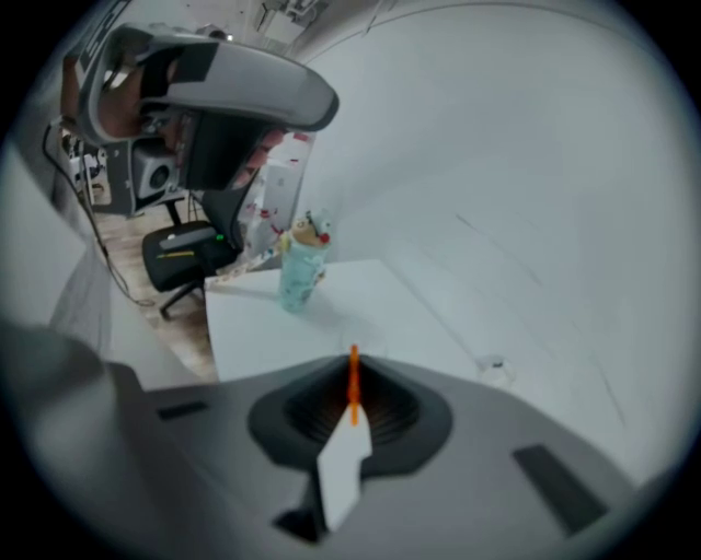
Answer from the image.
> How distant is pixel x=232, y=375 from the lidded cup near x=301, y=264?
21.9 centimeters
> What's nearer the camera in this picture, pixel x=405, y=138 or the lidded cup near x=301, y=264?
the lidded cup near x=301, y=264
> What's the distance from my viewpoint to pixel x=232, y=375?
20.7 centimeters
